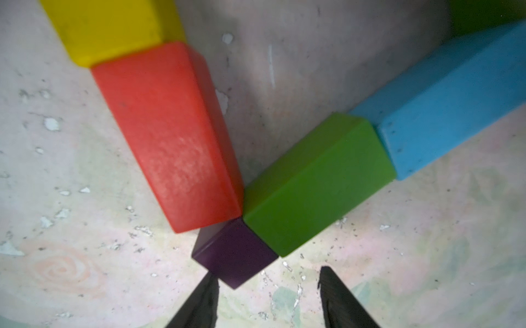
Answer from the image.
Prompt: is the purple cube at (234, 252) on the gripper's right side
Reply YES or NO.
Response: NO.

